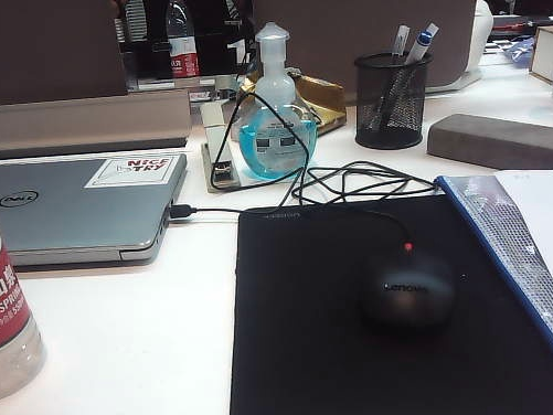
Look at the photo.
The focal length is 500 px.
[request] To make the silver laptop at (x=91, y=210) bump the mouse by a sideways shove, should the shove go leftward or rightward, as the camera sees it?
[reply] rightward
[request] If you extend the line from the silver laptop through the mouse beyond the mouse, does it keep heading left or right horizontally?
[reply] right
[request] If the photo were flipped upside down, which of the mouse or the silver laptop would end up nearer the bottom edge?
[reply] the silver laptop
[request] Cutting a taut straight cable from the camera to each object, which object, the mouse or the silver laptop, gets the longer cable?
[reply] the silver laptop
